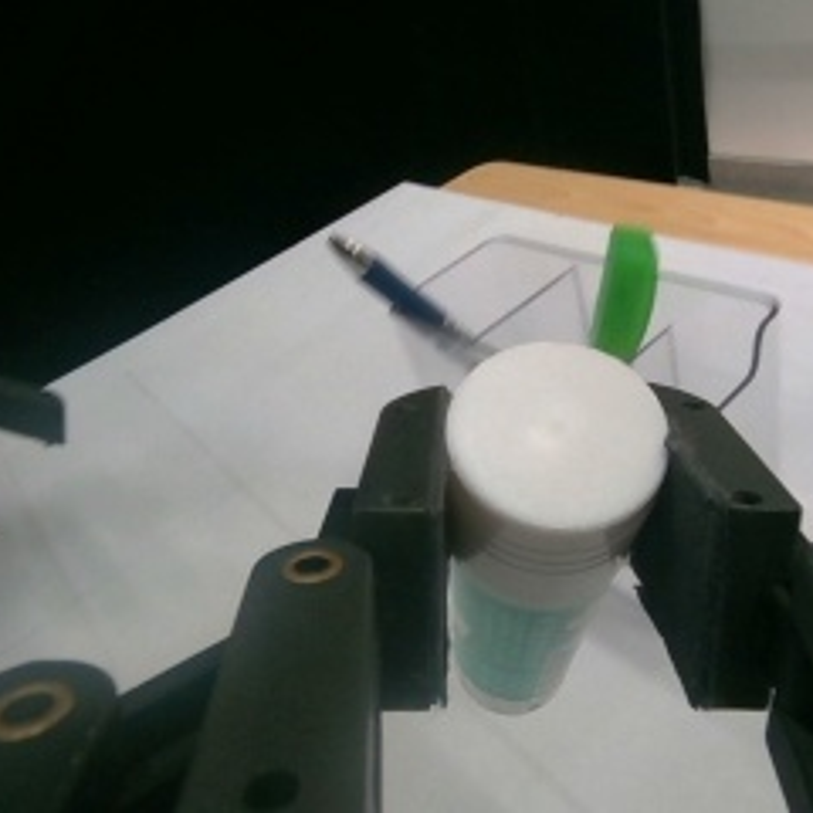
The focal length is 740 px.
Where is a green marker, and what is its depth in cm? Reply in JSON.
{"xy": [628, 269], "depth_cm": 23.0}
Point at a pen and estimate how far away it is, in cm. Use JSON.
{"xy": [381, 279], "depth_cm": 26.4}
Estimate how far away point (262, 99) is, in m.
1.146
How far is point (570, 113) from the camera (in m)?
1.481
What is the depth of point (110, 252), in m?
1.054
